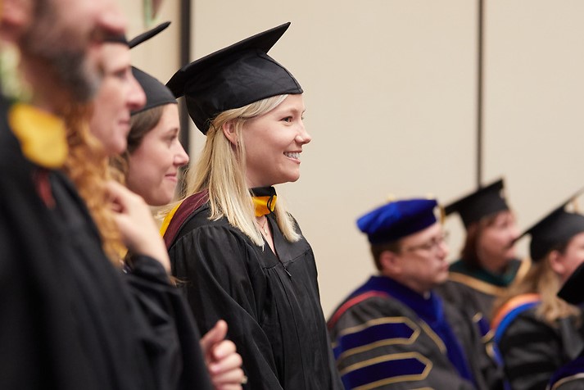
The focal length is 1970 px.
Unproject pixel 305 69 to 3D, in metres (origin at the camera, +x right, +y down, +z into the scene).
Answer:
(0.08, -0.79, 12.36)

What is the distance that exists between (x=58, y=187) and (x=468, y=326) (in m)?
7.27

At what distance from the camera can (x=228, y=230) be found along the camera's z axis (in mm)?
5604

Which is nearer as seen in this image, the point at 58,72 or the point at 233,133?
the point at 58,72

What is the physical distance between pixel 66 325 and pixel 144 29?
25.6ft

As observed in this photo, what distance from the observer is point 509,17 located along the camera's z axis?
543 inches

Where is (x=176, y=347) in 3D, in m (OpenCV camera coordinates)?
(-0.19, 0.25, 3.19)

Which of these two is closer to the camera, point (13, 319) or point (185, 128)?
point (13, 319)

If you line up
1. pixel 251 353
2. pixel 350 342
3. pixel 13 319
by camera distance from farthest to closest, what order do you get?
pixel 350 342 > pixel 251 353 > pixel 13 319

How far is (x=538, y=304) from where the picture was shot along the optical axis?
31.7 feet

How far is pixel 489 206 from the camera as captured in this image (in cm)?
1214

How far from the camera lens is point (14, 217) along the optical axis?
255cm

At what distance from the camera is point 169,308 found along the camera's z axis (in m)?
3.33

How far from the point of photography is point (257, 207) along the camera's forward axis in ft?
19.5

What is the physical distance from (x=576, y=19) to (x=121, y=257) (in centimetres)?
1057

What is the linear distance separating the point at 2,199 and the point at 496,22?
37.3 feet

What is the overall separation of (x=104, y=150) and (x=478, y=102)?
10497 mm

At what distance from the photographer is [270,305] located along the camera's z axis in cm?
561

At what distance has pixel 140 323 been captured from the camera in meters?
3.04

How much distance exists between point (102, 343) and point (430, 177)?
10.6 m

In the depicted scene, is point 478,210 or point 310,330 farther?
point 478,210

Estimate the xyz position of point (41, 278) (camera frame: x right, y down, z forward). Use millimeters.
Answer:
(-326, 109, 2567)

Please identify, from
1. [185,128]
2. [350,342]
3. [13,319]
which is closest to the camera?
[13,319]
